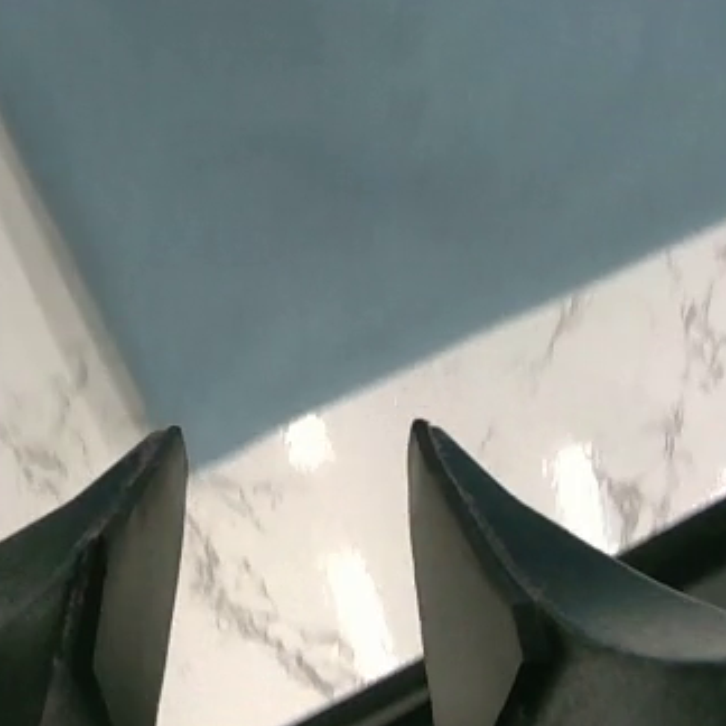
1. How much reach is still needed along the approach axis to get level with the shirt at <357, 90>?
0.138 m
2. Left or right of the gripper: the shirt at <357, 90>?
right
